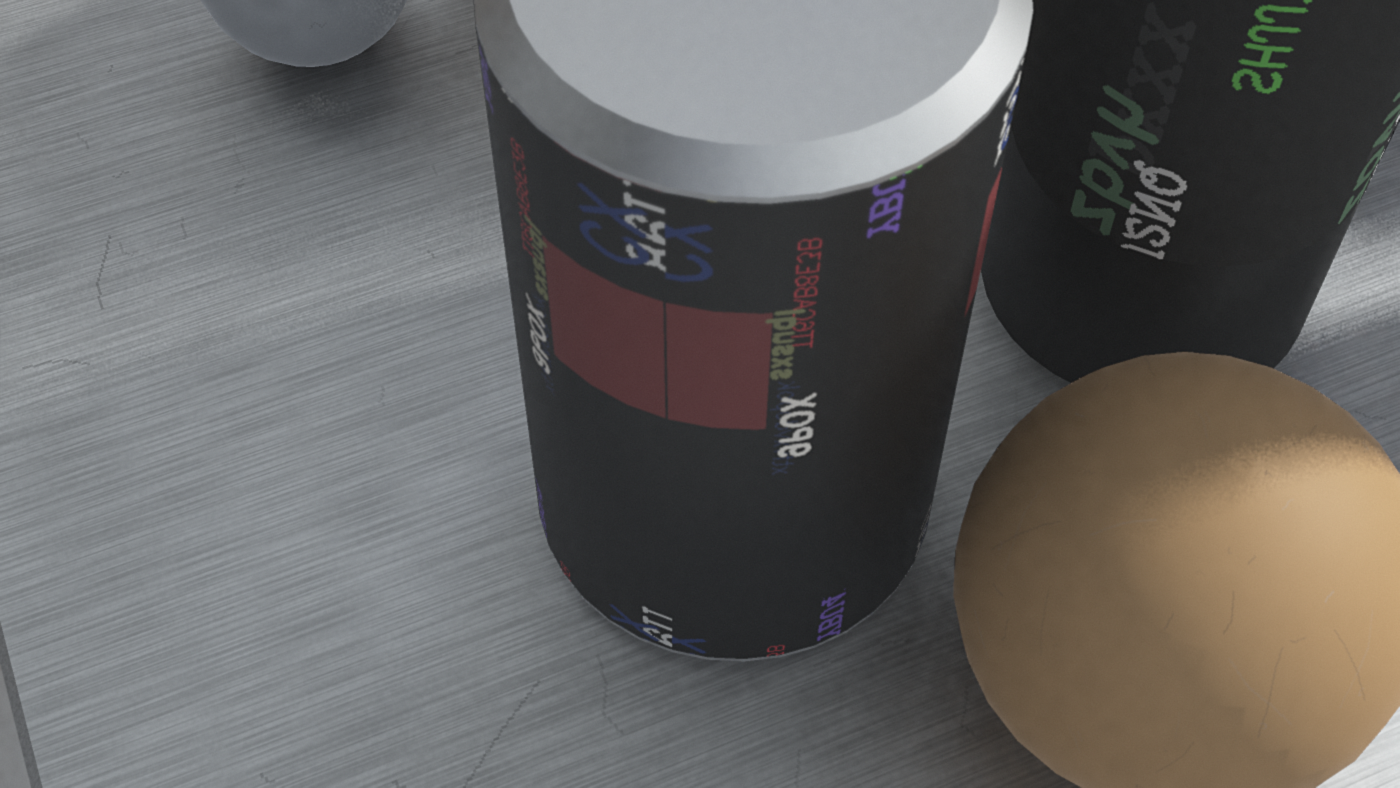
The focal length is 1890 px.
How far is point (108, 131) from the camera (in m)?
0.367
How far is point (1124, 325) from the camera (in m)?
0.316
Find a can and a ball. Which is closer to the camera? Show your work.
Can: at (743, 291), depth ≈ 21.9 cm
Ball: at (1185, 579), depth ≈ 24.2 cm
Depths: 21.9 < 24.2
Answer: can
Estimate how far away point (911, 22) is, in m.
0.214
